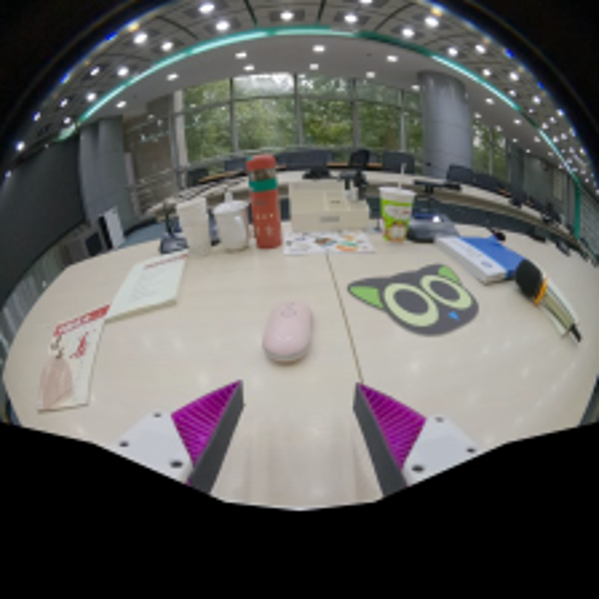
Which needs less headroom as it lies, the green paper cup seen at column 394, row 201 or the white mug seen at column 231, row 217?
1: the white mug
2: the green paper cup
1

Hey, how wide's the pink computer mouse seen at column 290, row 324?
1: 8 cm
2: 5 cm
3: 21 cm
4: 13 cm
2

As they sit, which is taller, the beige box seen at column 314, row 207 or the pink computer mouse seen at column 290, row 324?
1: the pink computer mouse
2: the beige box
2

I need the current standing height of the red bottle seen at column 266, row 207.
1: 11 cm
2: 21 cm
2

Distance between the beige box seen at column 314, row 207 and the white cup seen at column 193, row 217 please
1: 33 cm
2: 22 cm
1

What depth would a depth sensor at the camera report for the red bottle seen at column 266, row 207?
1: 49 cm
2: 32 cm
1

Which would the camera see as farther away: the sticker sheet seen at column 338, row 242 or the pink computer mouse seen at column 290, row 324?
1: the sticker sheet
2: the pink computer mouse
1

